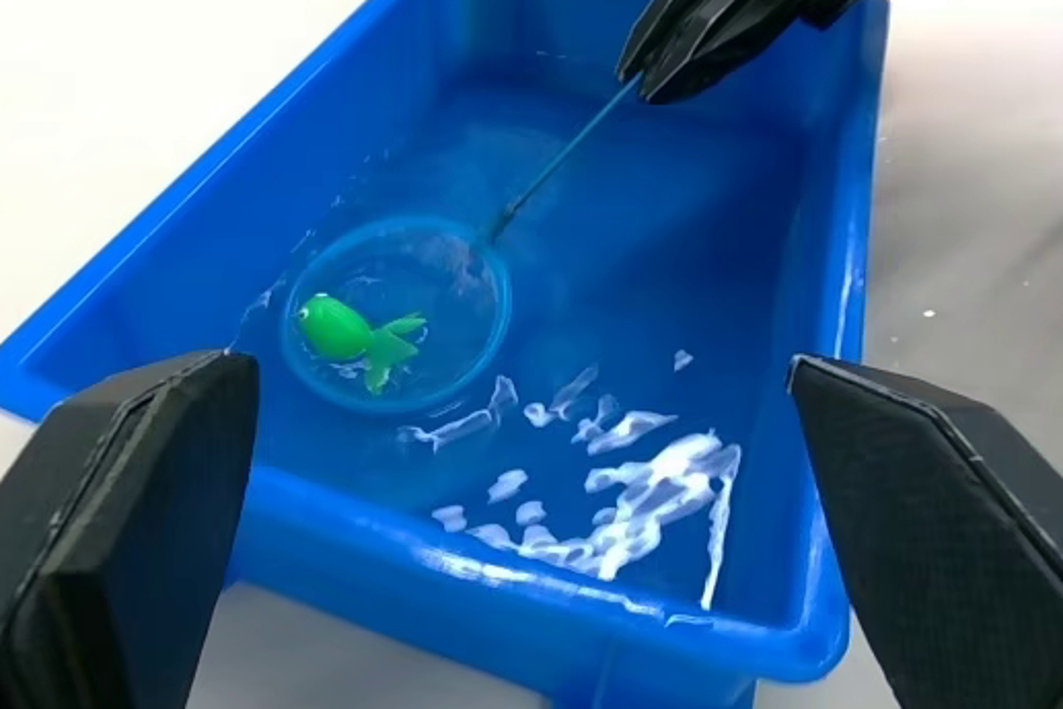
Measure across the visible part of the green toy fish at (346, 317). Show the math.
Physical span ≈ 3.5 cm
Opposite edges: (316, 295), (403, 360)
Span in the image = √((403 - 316)² + (360 - 295)²) = 109 px
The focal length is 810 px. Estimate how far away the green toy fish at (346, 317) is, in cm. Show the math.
Distance = focal length × physical span / span in the image = 810 × 3.5 / 109 = 26.0 cm
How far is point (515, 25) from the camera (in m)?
0.393
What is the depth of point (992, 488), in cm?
6.5
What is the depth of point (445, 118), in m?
0.381
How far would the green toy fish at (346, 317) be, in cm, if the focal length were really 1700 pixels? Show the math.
Distance = focal length × physical span / span in the image = 1700 × 3.5 / 109 = 54.6 cm
